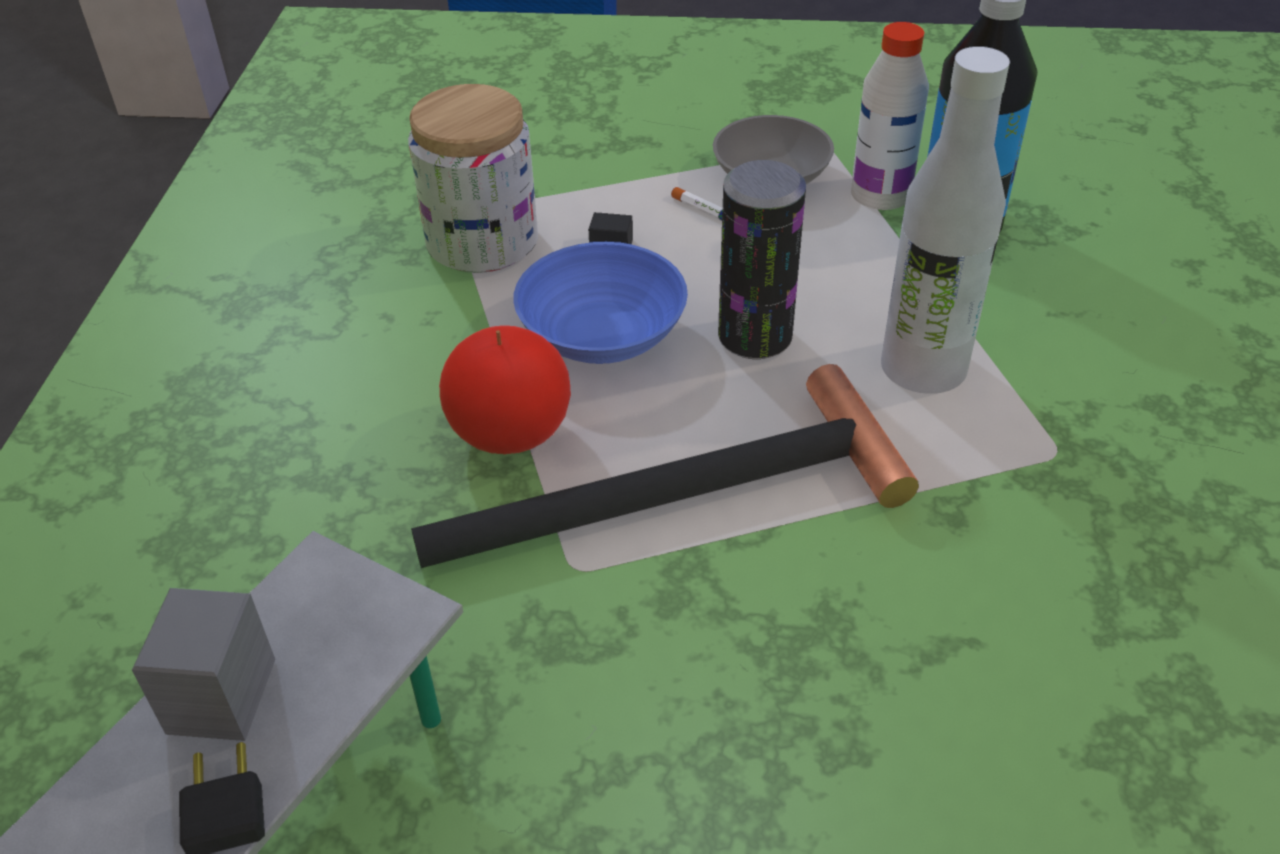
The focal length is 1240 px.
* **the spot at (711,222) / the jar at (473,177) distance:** 20.7 cm
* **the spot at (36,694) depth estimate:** 68.7 cm
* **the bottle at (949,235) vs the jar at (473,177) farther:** the jar
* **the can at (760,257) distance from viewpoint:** 80.8 cm
